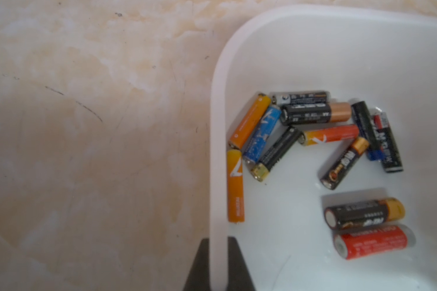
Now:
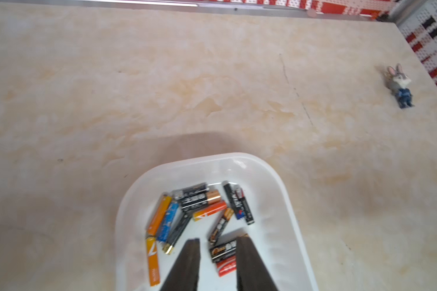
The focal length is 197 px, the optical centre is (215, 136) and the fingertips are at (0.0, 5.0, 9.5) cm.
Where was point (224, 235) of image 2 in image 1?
[350, 190]
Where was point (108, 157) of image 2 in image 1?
[183, 26]
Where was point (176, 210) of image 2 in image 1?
[277, 121]
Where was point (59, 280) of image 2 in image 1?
[104, 174]
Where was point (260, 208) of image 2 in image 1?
[414, 151]
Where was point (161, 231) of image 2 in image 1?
[253, 144]
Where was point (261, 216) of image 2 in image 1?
[415, 165]
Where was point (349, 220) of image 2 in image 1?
out of view
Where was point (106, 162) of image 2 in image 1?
[181, 31]
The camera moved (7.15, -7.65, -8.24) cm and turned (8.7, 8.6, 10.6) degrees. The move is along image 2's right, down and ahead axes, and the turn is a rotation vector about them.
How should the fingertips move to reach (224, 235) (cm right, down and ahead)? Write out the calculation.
Same point in image 1: (350, 190)
Lens distortion: small
With the camera's turn undone = (350, 190) rotated by (-8.7, -8.6, -10.6) degrees = (325, 195)
Disparity in x = 325 - 224 = 101 px
Pixels from centre = 325 - 215 = 110 px
Depth = (focal length × move right - pixels from centre × move ahead) / disparity = (197 × 7.15 - 110 × (-8.24)) / 101 = (1408.55 - (-906.4)) / 101 = 2314.95 / 101 = 22.9 cm
Right of the camera ≈ 1.1 cm
Down from the camera ≈ 10.9 cm
Offset = (right, down, depth) - fingertips = (1.1, 10.9, 22.9) - (0.0, 5.0, 9.5) = (1.1, 5.9, 13.4) cm
Between the fingers? no
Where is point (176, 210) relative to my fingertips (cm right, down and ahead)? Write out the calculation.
Same point in image 1: (277, 121)
Lens distortion: small
With the camera's turn undone = (277, 121) rotated by (-8.7, -8.6, -10.6) degrees = (245, 143)
Disparity in x = 245 - 176 = 69 px
Pixels from centre = 245 - 215 = 30 px
Depth = (focal length × move right - pixels from centre × move ahead) / disparity = (197 × 7.15 - 30 × (-8.24)) / 69 = (1408.55 - (-247.2)) / 69 = 1655.75 / 69 = 24.0 cm
Right of the camera ≈ -4.7 cm
Down from the camera ≈ 8.5 cm
Offset = (right, down, depth) - fingertips = (-4.7, 8.5, 24.0) - (0.0, 5.0, 9.5) = (-4.7, 3.5, 14.5) cm
Between the fingers? no
